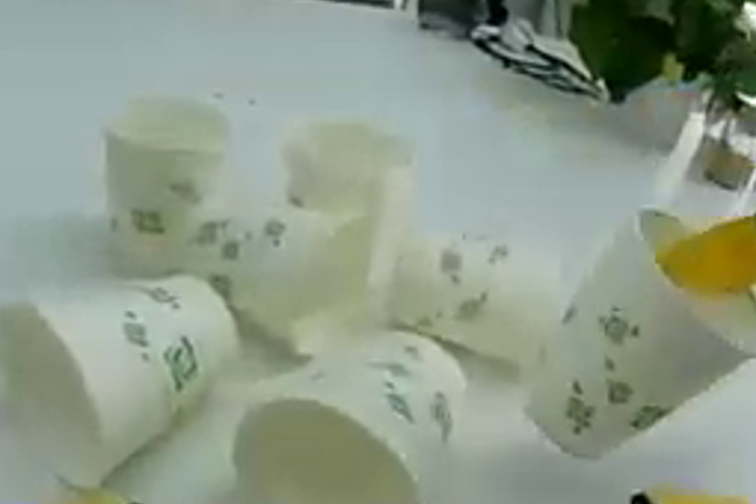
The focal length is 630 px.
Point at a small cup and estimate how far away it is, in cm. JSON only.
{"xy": [289, 268], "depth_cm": 28.1}
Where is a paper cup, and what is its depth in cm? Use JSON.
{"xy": [638, 348], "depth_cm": 21.2}
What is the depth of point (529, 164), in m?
0.639
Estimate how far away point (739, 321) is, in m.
0.207
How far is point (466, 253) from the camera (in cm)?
32.2
